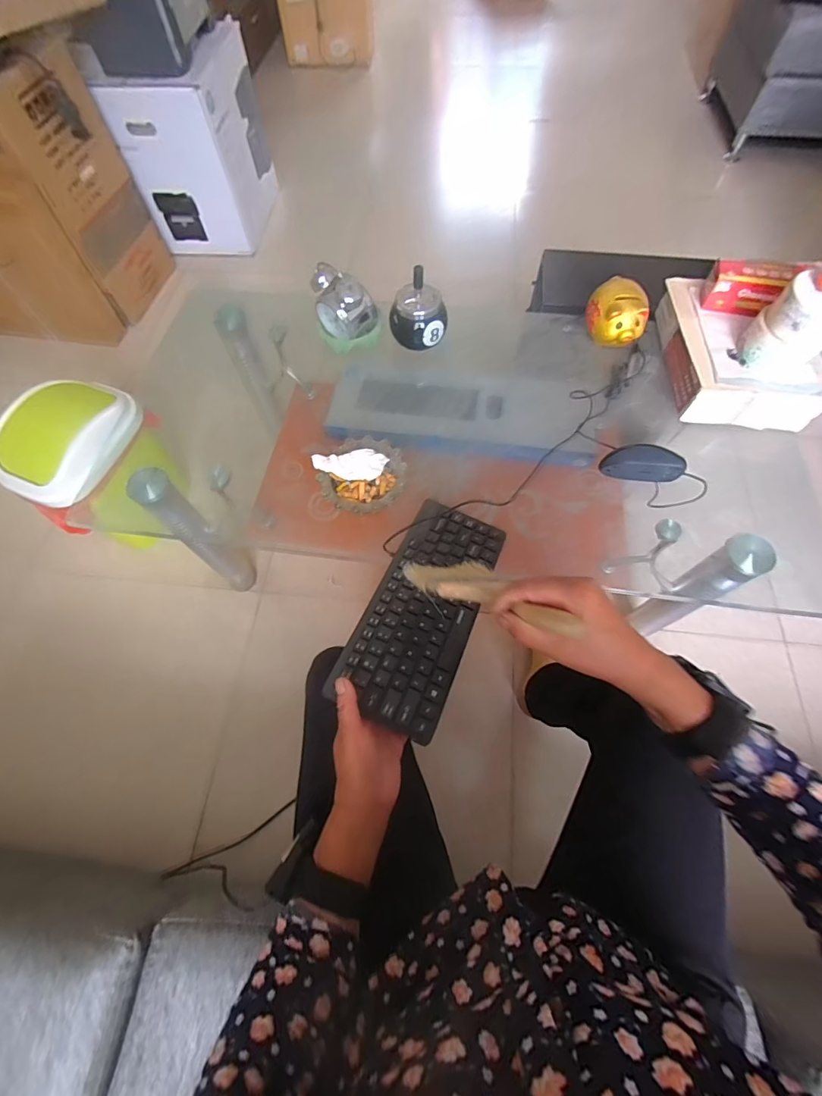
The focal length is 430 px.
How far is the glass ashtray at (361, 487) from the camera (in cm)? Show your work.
Edges: (315, 475), (405, 475)
Actual size: about 13.2 cm
Apparent size = 405 - 315 = 90 px
Depth = focal length * actual size / apparent size = 430 * 13.2 / 90 = 63.1 cm
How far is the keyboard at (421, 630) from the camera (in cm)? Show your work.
Edges: (471, 516), (373, 722)
Actual size: about 27.8 cm
Apparent size = sqrt((471 - 373)^2 + (722 - 516)^2) = 228 px
Depth = focal length * actual size / apparent size = 430 * 27.8 / 228 = 52.4 cm
